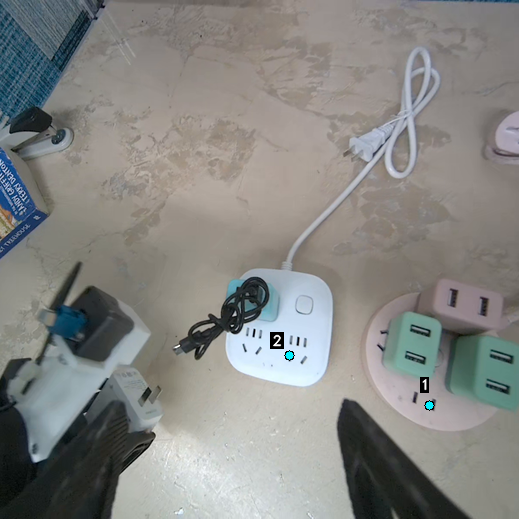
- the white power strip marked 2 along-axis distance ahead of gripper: 13.9 cm.
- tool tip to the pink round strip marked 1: 21.3 cm.
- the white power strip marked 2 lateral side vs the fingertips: Right.
